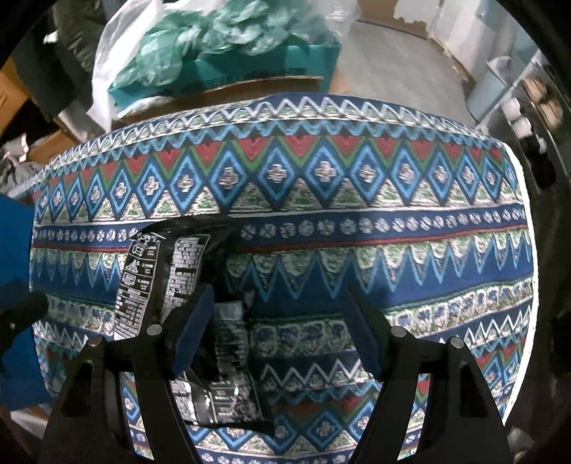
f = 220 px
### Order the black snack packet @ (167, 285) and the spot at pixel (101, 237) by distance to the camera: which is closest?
the black snack packet @ (167, 285)

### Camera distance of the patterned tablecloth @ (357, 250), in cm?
15.2 cm

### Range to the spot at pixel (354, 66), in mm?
684 mm

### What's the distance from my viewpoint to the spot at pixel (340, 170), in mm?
157 mm

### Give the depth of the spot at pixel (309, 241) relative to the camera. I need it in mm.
155 mm

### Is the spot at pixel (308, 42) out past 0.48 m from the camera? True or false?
false

